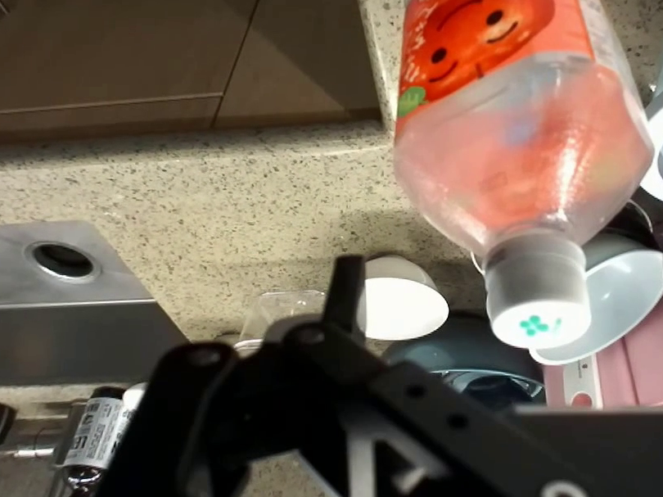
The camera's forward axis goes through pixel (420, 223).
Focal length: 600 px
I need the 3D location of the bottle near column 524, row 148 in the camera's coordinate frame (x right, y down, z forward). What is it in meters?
(0.033, -0.024, 0.191)
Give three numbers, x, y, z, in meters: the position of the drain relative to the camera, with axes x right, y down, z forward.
(-0.589, 0.060, 0.976)
